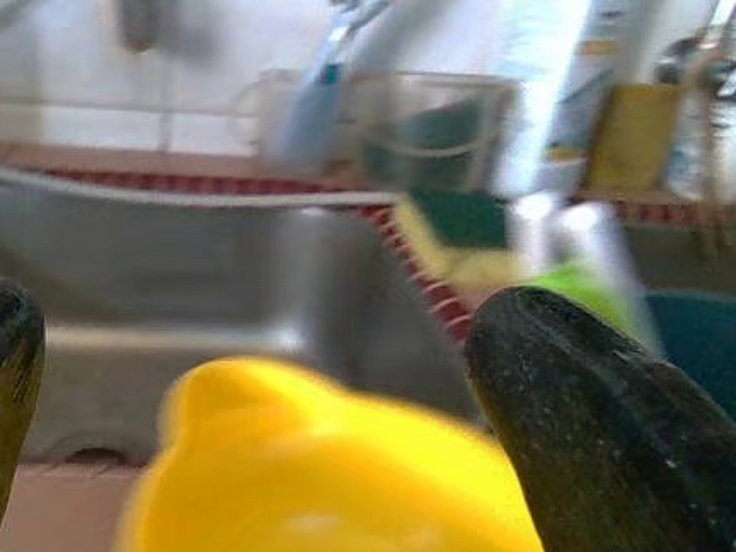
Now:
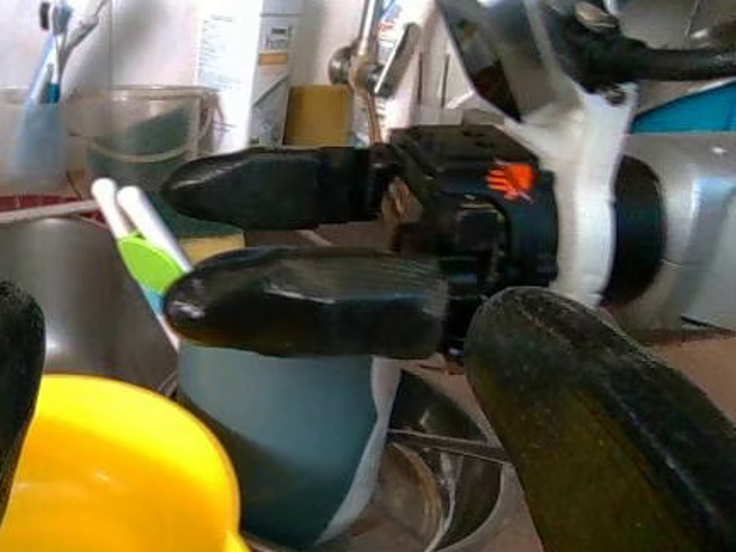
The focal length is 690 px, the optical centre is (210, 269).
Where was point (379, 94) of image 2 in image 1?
[726, 98]
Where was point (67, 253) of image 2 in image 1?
[322, 246]
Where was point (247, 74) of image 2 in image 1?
[560, 64]
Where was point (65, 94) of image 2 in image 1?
[345, 76]
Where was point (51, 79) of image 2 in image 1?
[333, 59]
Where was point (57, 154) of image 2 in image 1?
[325, 140]
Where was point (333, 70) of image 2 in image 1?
[661, 67]
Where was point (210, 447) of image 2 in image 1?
hidden
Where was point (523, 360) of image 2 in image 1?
on the gripper
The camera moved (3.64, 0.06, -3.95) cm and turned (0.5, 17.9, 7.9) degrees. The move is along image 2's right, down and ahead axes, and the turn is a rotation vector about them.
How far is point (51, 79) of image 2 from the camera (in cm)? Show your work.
Same point in image 1: (333, 59)
Lens distortion: small
Without the rotation = (333, 59) rotated by (-0.5, -17.9, -7.9) degrees = (87, 66)
Parallax in x = 87 - 51 = 36 px
Pixels from centre = 87 - 210 = -123 px
Depth = (focal length * move right - pixels from centre * move ahead) / parallax = (690 * 3.64 - (-123) * (-3.95)) / 36 = (2511.6 - 485.85) / 36 = 2025.75 / 36 = 56.3 cm
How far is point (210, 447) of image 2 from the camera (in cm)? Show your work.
Same point in image 1: hidden, so can't triangulate
Depth by eye ≈ 22.2 cm
